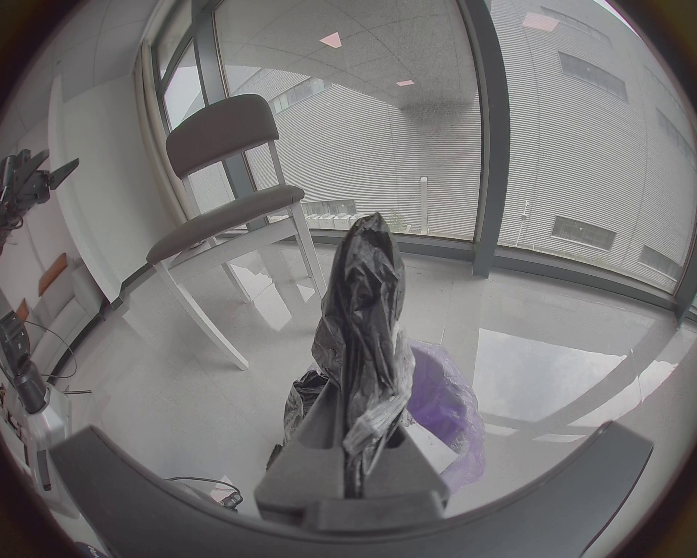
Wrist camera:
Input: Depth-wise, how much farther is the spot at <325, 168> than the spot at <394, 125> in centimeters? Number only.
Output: 28.9
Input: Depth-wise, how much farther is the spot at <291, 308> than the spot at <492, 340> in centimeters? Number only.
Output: 27.2
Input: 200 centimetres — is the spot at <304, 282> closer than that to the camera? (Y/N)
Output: Y
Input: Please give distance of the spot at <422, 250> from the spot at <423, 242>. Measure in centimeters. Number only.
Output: 3.8
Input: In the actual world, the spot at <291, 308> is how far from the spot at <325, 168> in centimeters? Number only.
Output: 72.3
